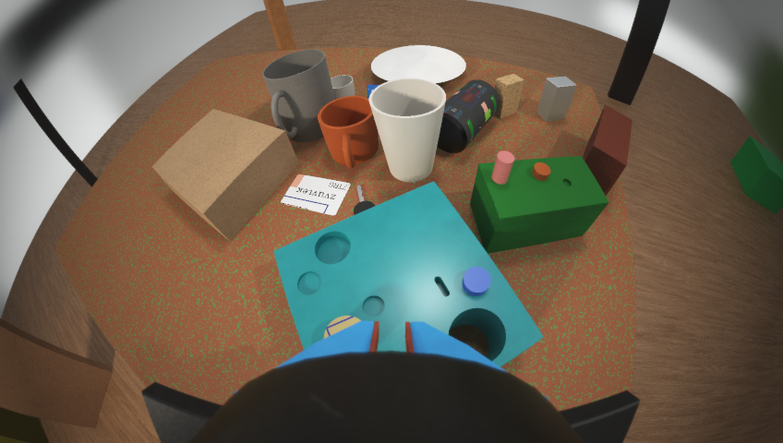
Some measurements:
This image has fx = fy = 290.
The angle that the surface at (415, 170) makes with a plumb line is 7 deg.
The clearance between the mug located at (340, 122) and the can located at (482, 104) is 6.8 centimeters.
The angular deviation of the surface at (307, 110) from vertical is 1 deg.
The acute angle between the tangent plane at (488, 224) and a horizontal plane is 90 deg.
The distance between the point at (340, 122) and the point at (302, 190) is 12.0 centimeters.
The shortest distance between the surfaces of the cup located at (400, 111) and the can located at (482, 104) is 1.2 centimeters.
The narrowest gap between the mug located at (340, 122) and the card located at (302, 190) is 2.0 centimeters.
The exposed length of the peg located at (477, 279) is 0.9 centimeters.
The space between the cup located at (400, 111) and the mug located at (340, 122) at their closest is 1.8 centimeters.
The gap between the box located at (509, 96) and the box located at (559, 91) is 4.0 centimeters.
